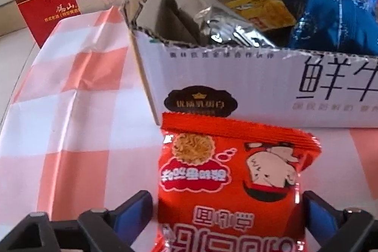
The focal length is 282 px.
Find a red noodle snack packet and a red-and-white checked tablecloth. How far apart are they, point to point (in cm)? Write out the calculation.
Red noodle snack packet: at (230, 201), depth ≈ 12.6 cm
Red-and-white checked tablecloth: at (79, 120), depth ≈ 18.9 cm
Offset across the image ≈ 11.8 cm
Depth offset = 18.9 - 12.6 = 6.3 cm
Total distance = √(offset across the image² + depth offset²) = √(11.8² + 6.3²) = 13.4 cm
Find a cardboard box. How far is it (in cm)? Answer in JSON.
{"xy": [324, 98], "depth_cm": 15.5}
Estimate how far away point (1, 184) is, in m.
0.158
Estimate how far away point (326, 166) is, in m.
0.170
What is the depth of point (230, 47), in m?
0.130
